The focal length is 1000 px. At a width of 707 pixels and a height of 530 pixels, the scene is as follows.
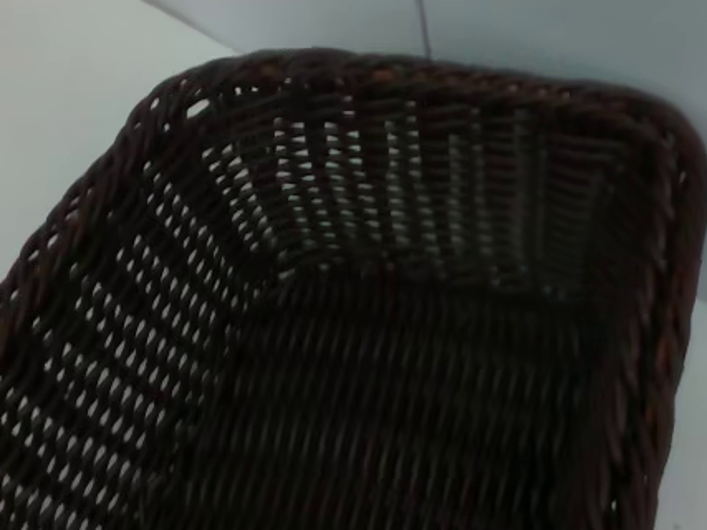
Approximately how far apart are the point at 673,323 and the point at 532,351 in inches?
4.78

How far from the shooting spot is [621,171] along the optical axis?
13.04 inches

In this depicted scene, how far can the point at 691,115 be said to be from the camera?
323 mm

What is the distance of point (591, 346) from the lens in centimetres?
39.5

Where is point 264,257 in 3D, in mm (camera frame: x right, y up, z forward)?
(-40, 3, 445)

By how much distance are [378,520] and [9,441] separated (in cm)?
13.5

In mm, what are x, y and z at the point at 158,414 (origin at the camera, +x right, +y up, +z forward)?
(-78, -60, 407)

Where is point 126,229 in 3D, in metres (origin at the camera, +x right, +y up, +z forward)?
(-0.086, 0.014, 0.384)

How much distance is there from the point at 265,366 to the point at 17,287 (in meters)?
0.112

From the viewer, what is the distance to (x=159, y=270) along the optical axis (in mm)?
405

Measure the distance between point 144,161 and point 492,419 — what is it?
16.6cm

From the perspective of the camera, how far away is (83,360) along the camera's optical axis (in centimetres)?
38.1

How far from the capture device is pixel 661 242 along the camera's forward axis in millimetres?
297

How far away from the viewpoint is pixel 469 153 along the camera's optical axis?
0.365 m

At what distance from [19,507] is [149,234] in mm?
110

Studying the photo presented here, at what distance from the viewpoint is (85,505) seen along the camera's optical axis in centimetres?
38.4

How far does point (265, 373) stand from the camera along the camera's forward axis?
42.4cm

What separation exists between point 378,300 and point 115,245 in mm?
115
